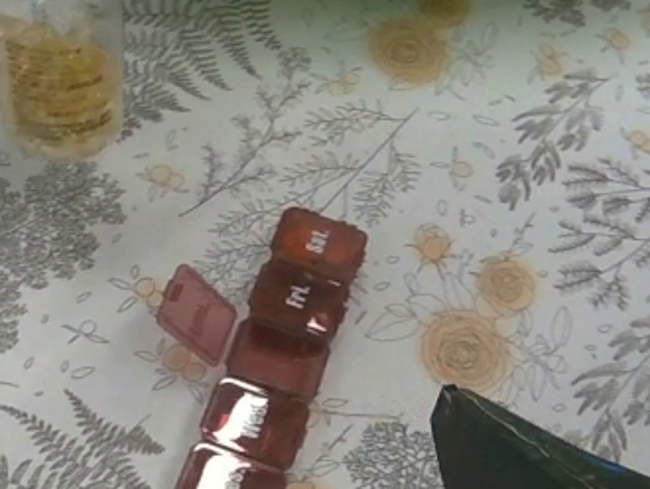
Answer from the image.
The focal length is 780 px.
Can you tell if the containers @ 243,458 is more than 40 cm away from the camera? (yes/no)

no

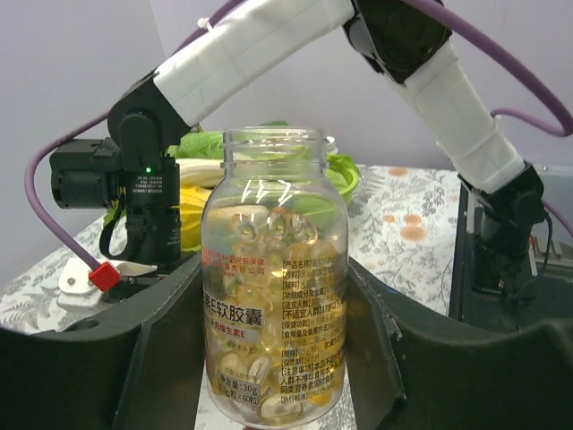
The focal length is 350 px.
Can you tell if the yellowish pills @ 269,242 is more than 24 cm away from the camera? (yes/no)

no

